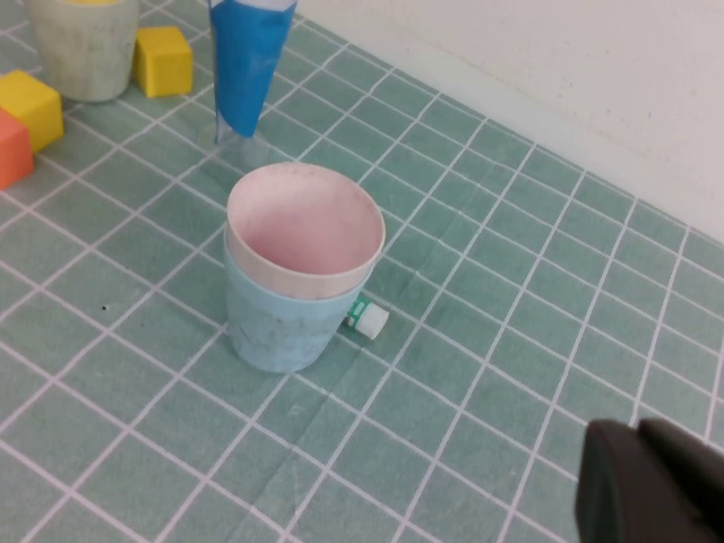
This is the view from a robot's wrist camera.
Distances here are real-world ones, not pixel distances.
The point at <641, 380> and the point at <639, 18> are 10.9 inches apart.
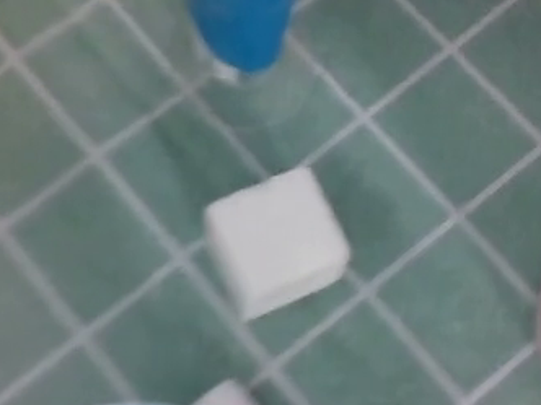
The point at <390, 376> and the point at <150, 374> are 3.1 inches apart.
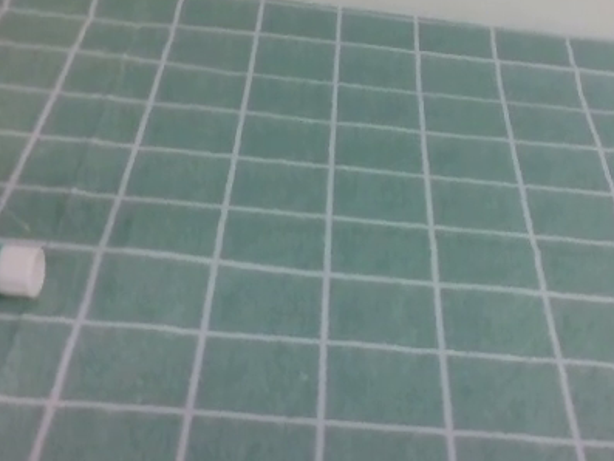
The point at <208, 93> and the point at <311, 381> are 8.0 inches apart.
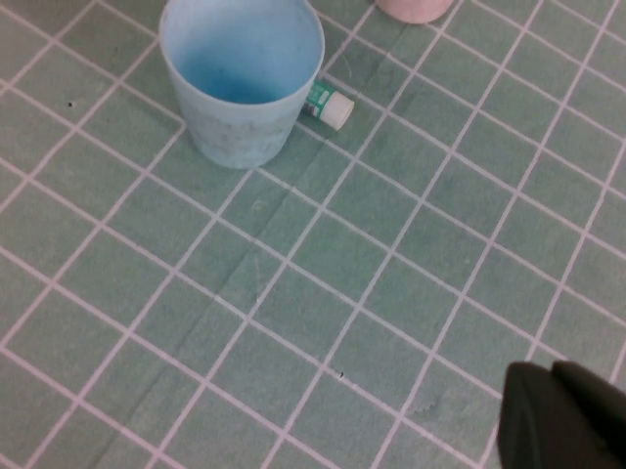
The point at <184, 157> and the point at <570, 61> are 11.4 inches apart.
